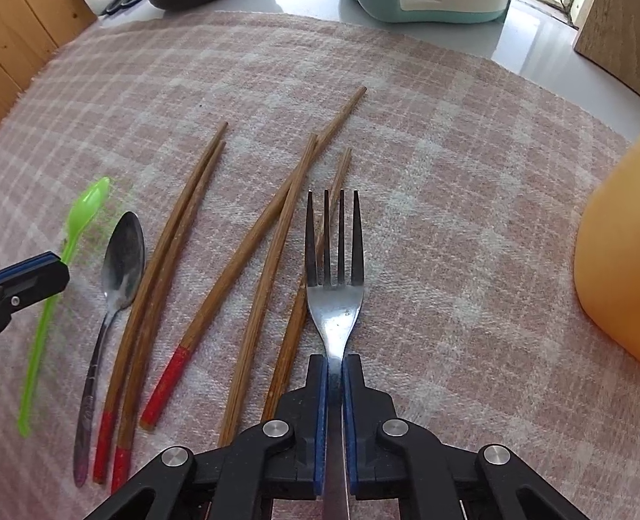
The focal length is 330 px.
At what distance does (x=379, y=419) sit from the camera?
0.275ft

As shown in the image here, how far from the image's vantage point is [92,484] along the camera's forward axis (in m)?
0.118

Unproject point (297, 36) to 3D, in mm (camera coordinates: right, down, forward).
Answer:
(-19, -173, 211)

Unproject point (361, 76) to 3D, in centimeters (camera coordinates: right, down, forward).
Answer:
(2.5, -11.8, 18.6)

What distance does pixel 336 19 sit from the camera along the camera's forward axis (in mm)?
220

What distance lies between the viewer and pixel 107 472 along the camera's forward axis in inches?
4.72

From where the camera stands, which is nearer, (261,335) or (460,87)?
(261,335)

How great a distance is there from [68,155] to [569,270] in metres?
0.357

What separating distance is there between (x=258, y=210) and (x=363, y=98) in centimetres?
9.4

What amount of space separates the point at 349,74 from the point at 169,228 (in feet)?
0.476

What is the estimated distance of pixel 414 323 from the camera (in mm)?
133

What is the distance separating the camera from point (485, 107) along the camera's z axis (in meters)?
0.170

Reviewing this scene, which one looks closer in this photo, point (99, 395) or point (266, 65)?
point (99, 395)

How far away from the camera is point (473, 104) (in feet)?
0.562

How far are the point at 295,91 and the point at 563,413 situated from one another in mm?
233

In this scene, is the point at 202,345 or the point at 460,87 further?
the point at 460,87

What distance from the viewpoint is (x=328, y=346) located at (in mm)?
126

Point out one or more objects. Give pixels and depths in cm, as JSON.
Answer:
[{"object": "metal fork", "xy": [335, 305], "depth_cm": 13.3}, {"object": "green spoon", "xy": [84, 207], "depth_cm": 15.1}]
